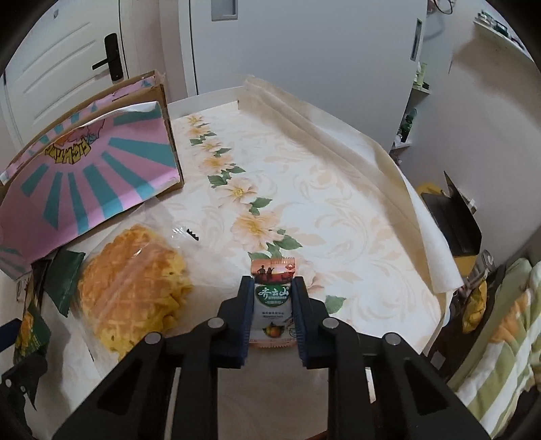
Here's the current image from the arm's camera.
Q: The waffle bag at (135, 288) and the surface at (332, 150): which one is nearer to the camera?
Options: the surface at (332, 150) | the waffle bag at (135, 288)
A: the waffle bag at (135, 288)
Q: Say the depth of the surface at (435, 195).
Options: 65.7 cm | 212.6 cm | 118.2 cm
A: 65.7 cm
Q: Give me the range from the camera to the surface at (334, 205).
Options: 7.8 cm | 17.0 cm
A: 17.0 cm
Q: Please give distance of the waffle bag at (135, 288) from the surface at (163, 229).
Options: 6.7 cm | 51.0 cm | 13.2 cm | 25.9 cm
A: 6.7 cm
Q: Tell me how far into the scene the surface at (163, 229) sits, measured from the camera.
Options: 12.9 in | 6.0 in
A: 6.0 in
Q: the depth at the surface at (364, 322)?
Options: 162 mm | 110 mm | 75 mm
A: 110 mm
